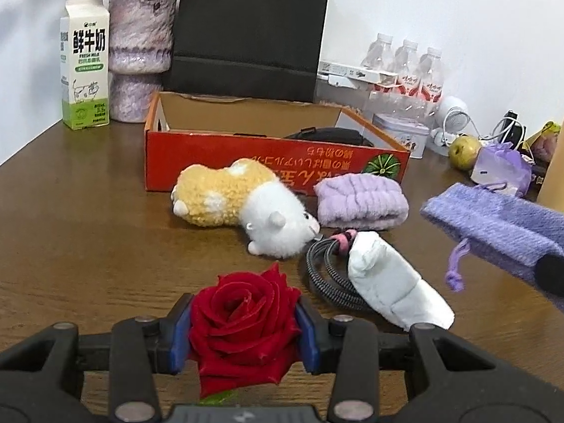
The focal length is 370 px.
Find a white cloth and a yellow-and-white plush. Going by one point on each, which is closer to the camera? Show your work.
White cloth: pixel (379, 271), depth ≈ 24.5 cm
Yellow-and-white plush: pixel (242, 194), depth ≈ 34.1 cm
Compare the depths: 24.5 < 34.1
Answer: white cloth
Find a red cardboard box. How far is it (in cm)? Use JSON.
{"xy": [253, 124], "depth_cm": 62.6}
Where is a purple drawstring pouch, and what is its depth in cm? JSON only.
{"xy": [507, 231], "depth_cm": 14.9}
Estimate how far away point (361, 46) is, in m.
0.705
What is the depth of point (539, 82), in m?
0.724
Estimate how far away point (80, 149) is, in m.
0.512
